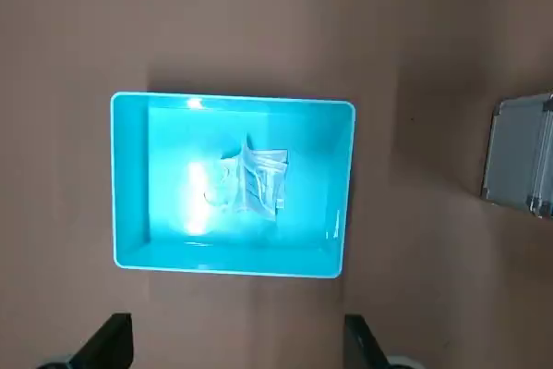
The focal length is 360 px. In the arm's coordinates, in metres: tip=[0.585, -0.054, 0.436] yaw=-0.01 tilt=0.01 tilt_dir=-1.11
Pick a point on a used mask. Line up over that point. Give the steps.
Used mask: at (249, 179)
Going straight down, the gripper lands at: (256, 199)
Error right in the picture ~ -0.010 m
Error up in the picture ~ 0.031 m
Picture right, in the arm's axes = (cos(yaw), sin(yaw)) = (cos(-0.01), sin(-0.01)) = (1.000, -0.010)
Picture up, in the arm's axes = (-sin(yaw), cos(yaw)) = (0.010, 1.000)
Move = error right * picture right + error up * picture up = -0.010 * (1.000, -0.010) + 0.031 * (0.010, 1.000) = (-0.010, 0.031) m
New position = tip + move = (0.585, -0.054) + (-0.010, 0.031) = (0.575, -0.023) m
Length of the move = sqrt((-0.010)**2 + 0.031**2) = 0.033 m
Lined up already (within 0.02 m)? 0.033 >= 0.02, so no
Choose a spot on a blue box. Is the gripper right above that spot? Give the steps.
Blue box: at (127, 188)
Going straight down, the gripper lands at: (256, 199)
Error right in the picture ~ -0.186 m
Error up in the picture ~ 0.022 m
Picture right, in the arm's axes = (cos(yaw), sin(yaw)) = (cos(-0.01), sin(-0.01)) = (1.000, -0.010)
Picture up, in the arm's axes = (-sin(yaw), cos(yaw)) = (0.010, 1.000)
Move = error right * picture right + error up * picture up = -0.186 * (1.000, -0.010) + 0.022 * (0.010, 1.000) = (-0.186, 0.024) m
New position = tip + move = (0.585, -0.054) + (-0.186, 0.024) = (0.399, -0.030) m
Length of the move = sqrt((-0.186)**2 + 0.024**2) = 0.188 m
Lined up (within 0.02 m)? 0.188 >= 0.02, so no
